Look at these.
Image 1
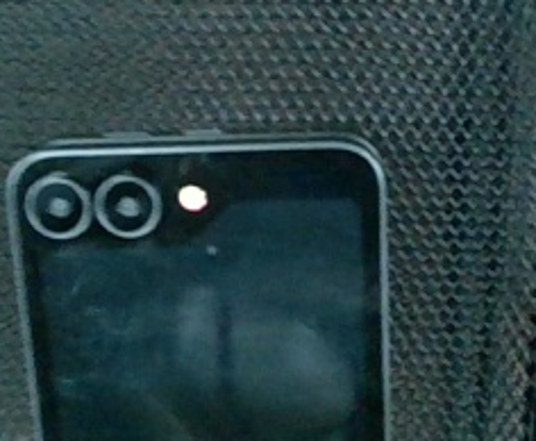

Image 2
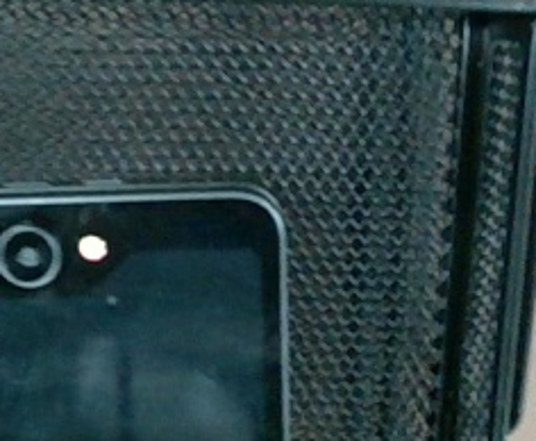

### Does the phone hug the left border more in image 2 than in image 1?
yes

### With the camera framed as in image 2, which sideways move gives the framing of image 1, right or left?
left

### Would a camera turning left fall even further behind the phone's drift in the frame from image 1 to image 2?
no

